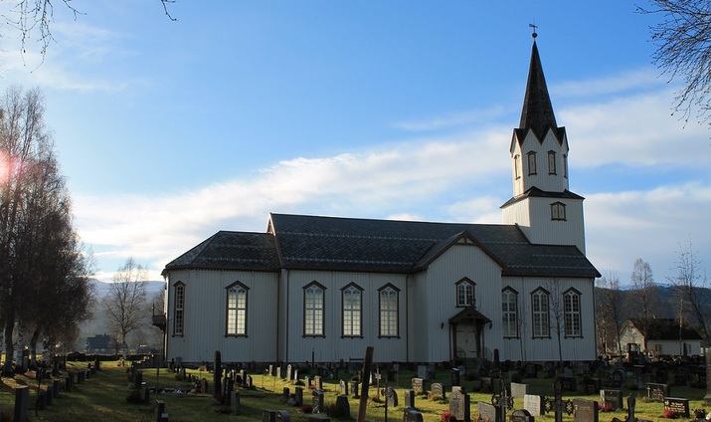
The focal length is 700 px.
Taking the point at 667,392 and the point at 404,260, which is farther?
the point at 404,260

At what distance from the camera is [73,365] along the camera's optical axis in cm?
4641

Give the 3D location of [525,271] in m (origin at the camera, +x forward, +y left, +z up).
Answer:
(44.25, -10.75, -3.80)

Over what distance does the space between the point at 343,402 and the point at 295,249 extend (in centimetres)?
2300

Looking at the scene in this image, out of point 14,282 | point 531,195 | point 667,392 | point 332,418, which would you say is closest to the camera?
point 332,418

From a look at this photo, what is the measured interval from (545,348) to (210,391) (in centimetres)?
2530

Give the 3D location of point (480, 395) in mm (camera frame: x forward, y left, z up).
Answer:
(24766, -4434, -6527)

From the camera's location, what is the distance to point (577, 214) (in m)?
49.4

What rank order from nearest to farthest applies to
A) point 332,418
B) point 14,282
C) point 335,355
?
point 332,418, point 14,282, point 335,355

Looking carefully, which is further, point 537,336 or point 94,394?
point 537,336

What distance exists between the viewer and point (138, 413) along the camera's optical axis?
61.2ft

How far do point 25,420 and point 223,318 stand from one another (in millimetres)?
23917

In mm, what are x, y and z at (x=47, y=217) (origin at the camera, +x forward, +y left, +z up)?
(33938, 14948, -313)

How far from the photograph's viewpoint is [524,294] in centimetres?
4400

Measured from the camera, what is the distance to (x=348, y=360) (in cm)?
4025

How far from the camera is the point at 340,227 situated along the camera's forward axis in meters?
45.2

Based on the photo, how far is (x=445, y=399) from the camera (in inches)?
906

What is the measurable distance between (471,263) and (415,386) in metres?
17.6

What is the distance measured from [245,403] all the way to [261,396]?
2369 millimetres

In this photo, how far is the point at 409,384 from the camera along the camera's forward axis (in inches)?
1174

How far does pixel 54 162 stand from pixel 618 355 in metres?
46.8

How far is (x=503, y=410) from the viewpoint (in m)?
16.8

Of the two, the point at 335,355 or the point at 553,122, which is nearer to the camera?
the point at 335,355
